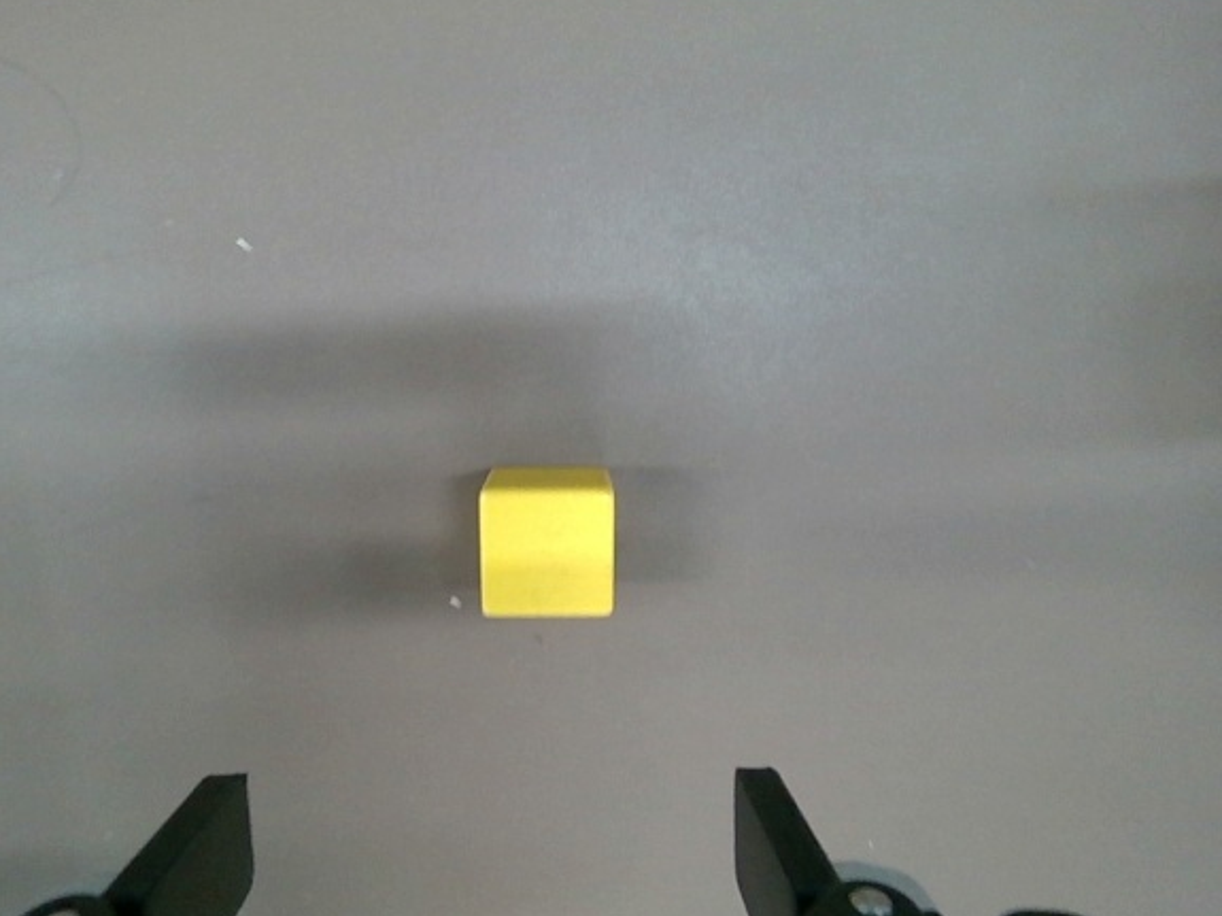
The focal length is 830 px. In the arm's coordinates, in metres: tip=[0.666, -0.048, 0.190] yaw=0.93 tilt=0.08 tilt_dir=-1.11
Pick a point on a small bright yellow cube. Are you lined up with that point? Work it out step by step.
Small bright yellow cube: pixel (549, 519)
Spot straight below the gripper: (528, 574)
Offset right in the picture ≈ 0.008 m
Offset up in the picture ≈ 0.021 m
Picture right, in the arm's axes = (cos(yaw), sin(yaw)) = (cos(0.93), sin(0.93)) = (0.598, 0.802)
Picture up, in the arm's axes = (-sin(yaw), cos(yaw)) = (-0.802, 0.598)
Move = offset right × picture right + offset up × picture up = 0.008 × (0.598, 0.802) + 0.021 × (-0.802, 0.598) = (-0.012, 0.019) m
Target = tip + move = (0.666, -0.048) + (-0.012, 0.019) = (0.654, -0.029) m
Length of the move = √((-0.012)² + 0.019²) = 0.022 m
Lined up (within 0.02 m)? 0.022 ≥ 0.02, so no
